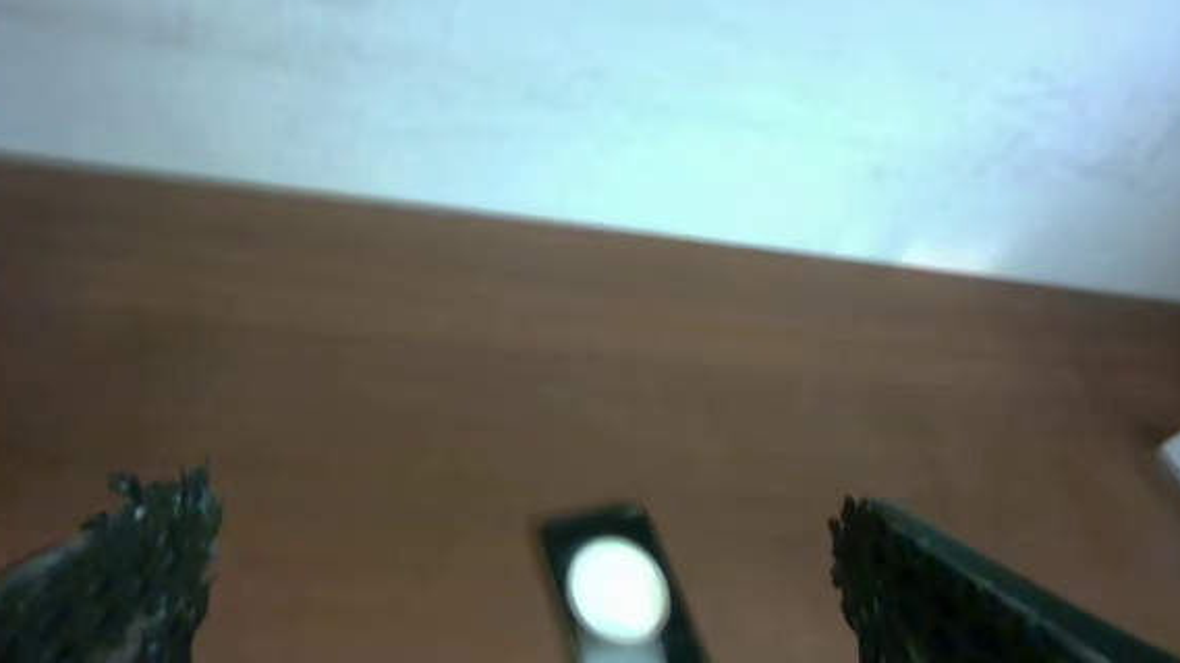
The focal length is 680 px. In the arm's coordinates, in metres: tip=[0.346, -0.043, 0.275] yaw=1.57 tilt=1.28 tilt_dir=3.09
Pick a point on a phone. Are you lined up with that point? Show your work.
Phone: pixel (616, 591)
Going straight down, the gripper lands: below the picture
Error right in the picture ≈ 0.092 m
Error up in the picture ≈ 0.112 m
Picture right, in the arm's axes = (cos(yaw), sin(yaw)) = (cos(1.57), sin(1.57)) = (0.001, 1.000)
Picture up, in the arm's axes = (-sin(yaw), cos(yaw)) = (-1.000, 0.001)
Move = error right × picture right + error up × picture up = 0.092 × (0.001, 1.000) + 0.112 × (-1.000, 0.001) = (-0.112, 0.092) m
Goal = tip + move = (0.346, -0.043) + (-0.112, 0.092) = (0.234, 0.049) m
Distance to move = √((-0.112)² + 0.092²) = 0.145 m
Lined up (within 0.02 m)? 0.145 ≥ 0.02, so no
